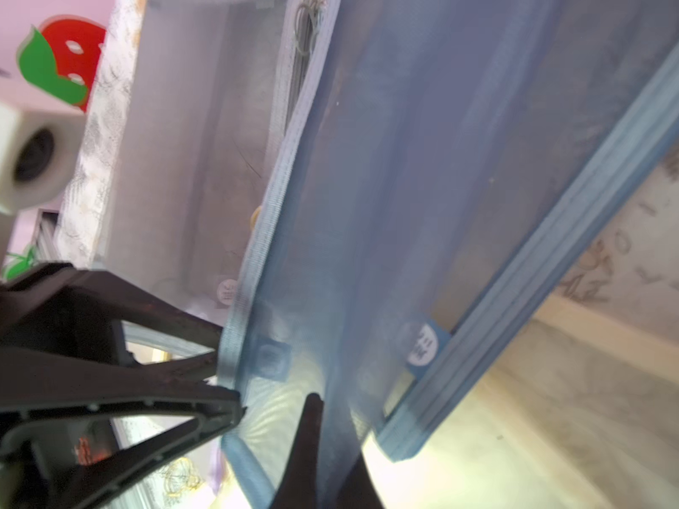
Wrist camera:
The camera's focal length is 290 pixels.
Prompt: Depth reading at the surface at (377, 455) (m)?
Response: Seen from the camera, the surface at (377, 455) lies at a depth of 0.146m.

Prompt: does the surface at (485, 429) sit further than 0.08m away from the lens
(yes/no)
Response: Yes.

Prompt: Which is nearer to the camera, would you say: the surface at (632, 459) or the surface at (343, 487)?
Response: For the surface at (632, 459) versus the surface at (343, 487), closer to the camera is the surface at (343, 487).

